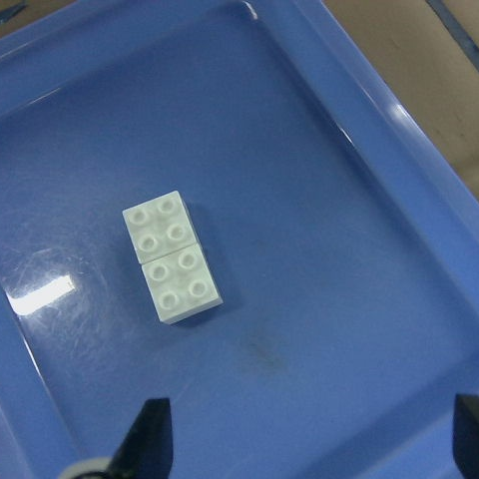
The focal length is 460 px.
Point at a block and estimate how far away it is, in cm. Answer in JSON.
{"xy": [179, 278], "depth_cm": 24.0}
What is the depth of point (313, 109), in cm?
28.6
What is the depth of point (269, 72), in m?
0.293
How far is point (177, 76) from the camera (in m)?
0.294
